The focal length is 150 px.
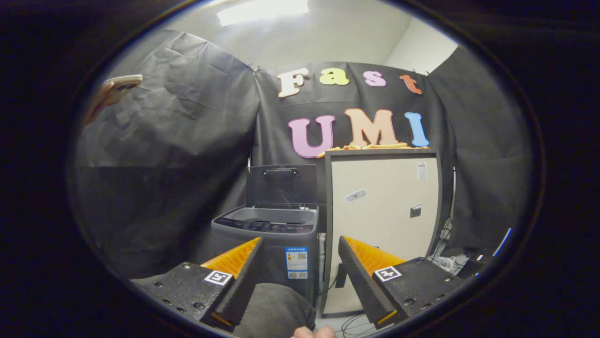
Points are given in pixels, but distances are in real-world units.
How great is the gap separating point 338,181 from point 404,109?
949 mm

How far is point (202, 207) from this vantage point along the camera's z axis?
0.618 metres

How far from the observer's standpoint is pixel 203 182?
626 millimetres

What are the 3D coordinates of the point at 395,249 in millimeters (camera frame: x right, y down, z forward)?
(284, 263, 358)

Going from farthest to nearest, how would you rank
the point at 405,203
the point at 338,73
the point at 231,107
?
the point at 338,73 → the point at 231,107 → the point at 405,203

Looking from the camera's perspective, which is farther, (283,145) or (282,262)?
(283,145)

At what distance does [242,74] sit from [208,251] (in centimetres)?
134.2

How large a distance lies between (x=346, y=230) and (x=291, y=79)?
1218 mm

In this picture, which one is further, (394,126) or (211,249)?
(394,126)

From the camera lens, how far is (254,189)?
74.1cm

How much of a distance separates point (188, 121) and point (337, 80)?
1037 mm

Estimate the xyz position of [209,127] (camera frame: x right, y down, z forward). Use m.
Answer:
(-0.467, -0.273, 0.629)

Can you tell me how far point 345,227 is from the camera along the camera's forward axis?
1.273 feet

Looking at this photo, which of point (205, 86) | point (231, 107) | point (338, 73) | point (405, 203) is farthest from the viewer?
point (338, 73)

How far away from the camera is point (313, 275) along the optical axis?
0.409 meters

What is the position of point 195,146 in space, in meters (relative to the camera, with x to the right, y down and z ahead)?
(-0.485, -0.149, 0.555)

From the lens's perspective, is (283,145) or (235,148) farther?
(283,145)

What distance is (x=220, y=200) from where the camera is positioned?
72.8 centimetres

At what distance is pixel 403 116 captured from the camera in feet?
2.721

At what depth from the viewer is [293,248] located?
1.322 ft

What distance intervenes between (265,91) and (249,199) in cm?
92.2

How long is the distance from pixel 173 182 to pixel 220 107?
0.525 meters

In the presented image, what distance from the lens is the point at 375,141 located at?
2.784 ft
